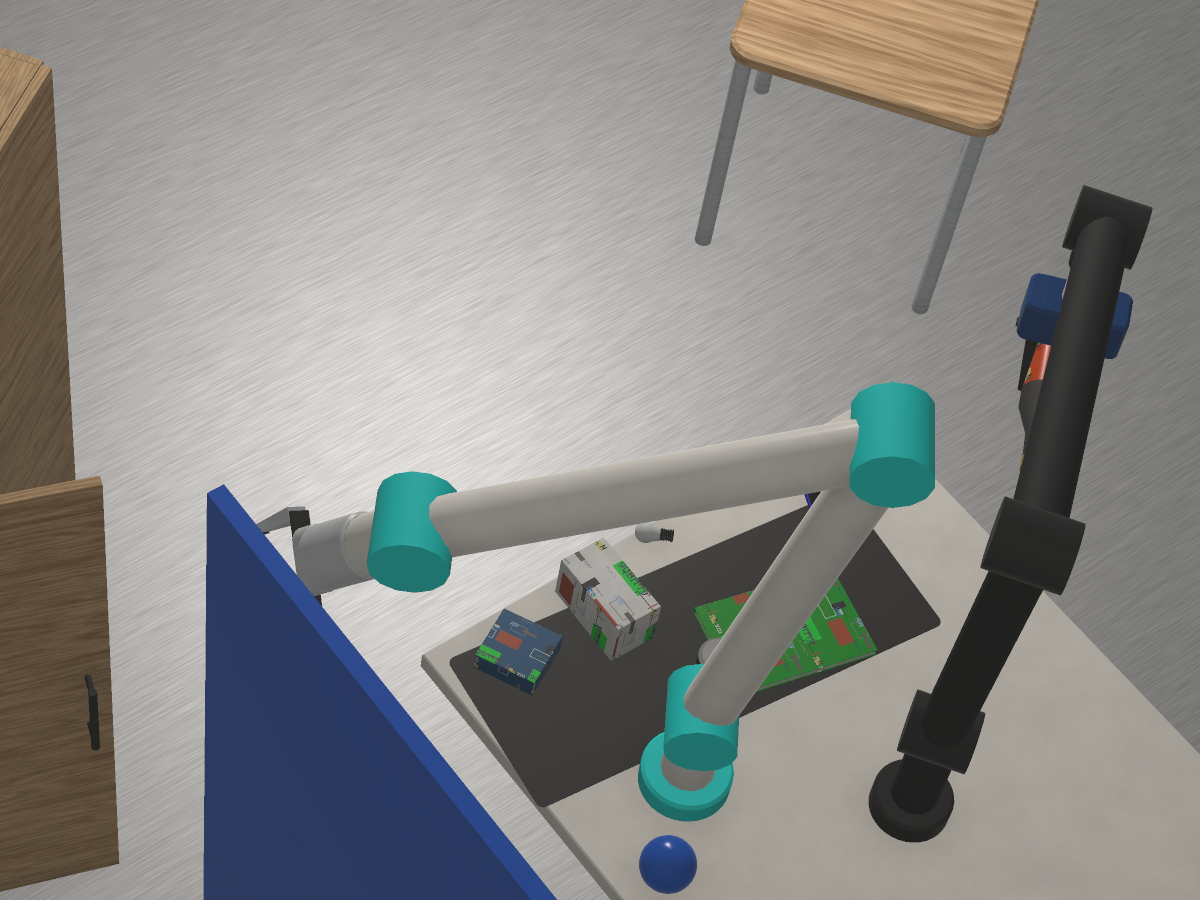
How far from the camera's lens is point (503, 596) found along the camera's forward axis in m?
4.123

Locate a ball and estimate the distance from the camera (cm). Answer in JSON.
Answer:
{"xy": [668, 864], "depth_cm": 308.8}

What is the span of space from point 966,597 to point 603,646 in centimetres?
47.5

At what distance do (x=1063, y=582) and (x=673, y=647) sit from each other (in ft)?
2.716

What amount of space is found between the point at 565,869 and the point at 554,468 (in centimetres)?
69.9

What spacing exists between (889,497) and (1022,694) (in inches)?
30.35

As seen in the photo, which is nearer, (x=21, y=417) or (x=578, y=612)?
(x=578, y=612)

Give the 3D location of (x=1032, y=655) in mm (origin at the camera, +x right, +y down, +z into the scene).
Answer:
(537, 255, 3393)

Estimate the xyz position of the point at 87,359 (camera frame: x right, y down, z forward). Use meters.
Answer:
(-0.805, -0.142, 4.292)

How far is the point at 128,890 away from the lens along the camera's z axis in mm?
3762

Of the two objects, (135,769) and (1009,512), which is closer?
(1009,512)

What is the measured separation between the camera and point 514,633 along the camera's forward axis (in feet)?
10.773

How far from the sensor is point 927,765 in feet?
10.201

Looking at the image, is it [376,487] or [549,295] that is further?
[549,295]

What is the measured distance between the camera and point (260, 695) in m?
2.867

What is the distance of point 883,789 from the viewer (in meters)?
3.212

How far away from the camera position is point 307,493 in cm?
419.1

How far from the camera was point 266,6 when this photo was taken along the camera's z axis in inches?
188.77
